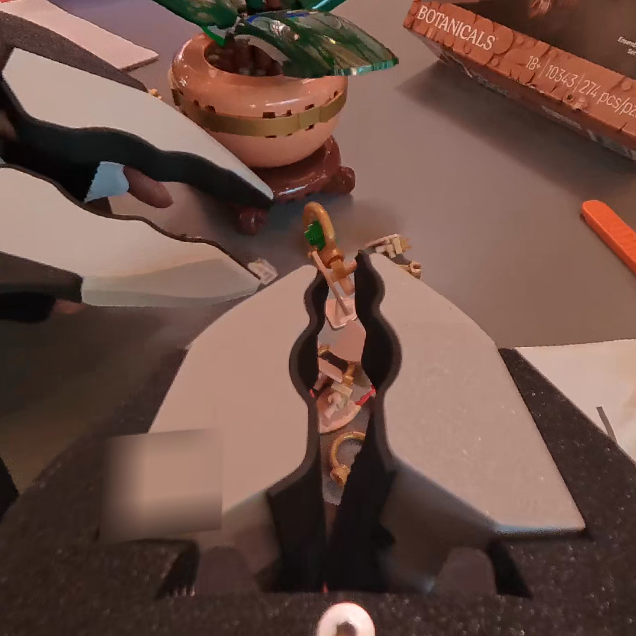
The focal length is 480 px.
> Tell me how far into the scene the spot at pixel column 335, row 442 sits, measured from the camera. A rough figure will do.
17 cm.
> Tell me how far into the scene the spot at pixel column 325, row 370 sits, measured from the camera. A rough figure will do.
18 cm.
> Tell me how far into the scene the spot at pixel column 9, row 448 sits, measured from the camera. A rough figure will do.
18 cm.
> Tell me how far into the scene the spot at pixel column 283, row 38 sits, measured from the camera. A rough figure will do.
16 cm.
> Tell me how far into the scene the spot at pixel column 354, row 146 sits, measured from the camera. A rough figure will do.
30 cm.
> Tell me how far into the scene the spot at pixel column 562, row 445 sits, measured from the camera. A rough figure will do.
7 cm.
